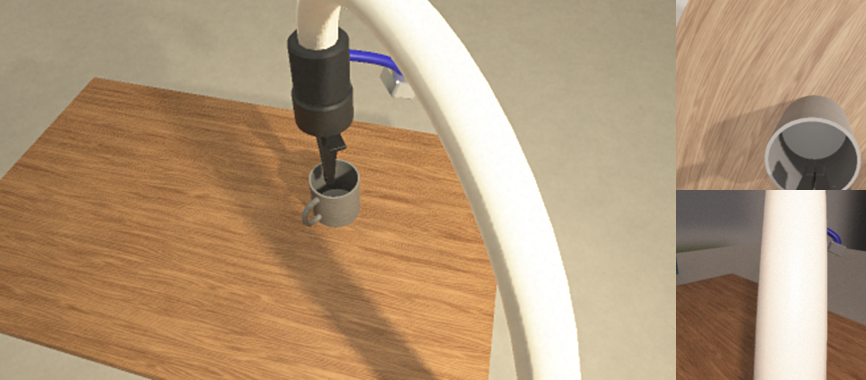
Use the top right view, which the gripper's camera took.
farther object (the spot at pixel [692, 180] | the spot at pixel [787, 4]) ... the spot at pixel [692, 180]
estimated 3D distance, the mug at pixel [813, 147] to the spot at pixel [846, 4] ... 16.6 cm
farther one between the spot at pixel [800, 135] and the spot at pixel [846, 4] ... the spot at pixel [800, 135]
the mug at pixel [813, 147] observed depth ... 24.6 cm
